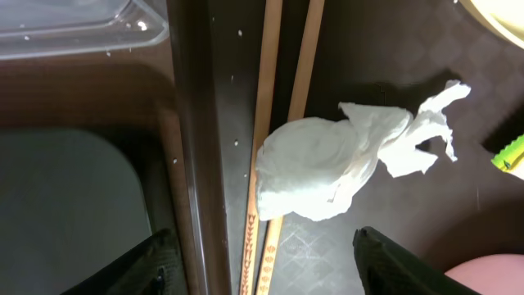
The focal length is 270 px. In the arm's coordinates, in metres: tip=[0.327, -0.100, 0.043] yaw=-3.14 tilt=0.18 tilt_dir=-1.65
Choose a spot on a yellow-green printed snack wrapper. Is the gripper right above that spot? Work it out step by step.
Yellow-green printed snack wrapper: pixel (508, 162)
Where the gripper would land: (261, 215)
Gap right in the picture: about 0.120 m
Gap up in the picture: about 0.019 m
Picture right, in the arm's axes = (cos(yaw), sin(yaw)) = (cos(-3.14), sin(-3.14)) = (-1.000, -0.002)
Picture up, in the arm's axes = (-sin(yaw), cos(yaw)) = (0.002, -1.000)
Move = gap right * picture right + gap up * picture up = 0.120 * (-1.000, -0.002) + 0.019 * (0.002, -1.000) = (-0.120, -0.019) m
New position = tip + move = (0.327, -0.100) + (-0.120, -0.019) = (0.207, -0.119) m
Length of the move = sqrt((-0.120)^2 + (-0.019)^2) = 0.121 m
Lined up (within 0.02 m)? 0.121 >= 0.02, so no
